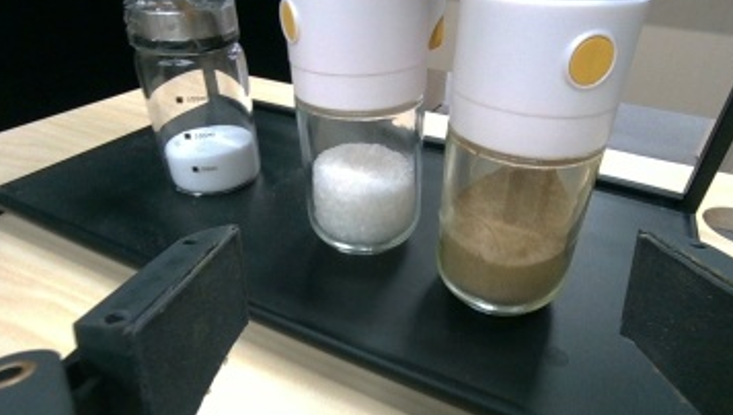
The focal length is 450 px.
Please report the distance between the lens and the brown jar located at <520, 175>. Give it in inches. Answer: That's 6.0in.
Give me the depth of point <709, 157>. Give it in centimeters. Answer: I'd estimate 24.8cm.
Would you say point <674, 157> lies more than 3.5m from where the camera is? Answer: no
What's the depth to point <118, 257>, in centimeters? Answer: It's roughly 23.7cm from the lens.
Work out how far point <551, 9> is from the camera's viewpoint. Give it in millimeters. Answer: The depth is 124mm.
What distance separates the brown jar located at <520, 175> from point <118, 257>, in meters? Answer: It's about 0.203m.
